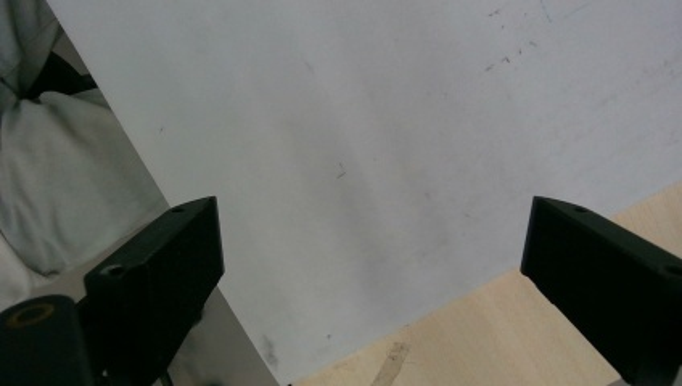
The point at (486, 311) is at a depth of 0.242 m.
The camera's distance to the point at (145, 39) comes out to 0.200 m.
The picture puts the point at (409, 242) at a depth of 0.216 m.
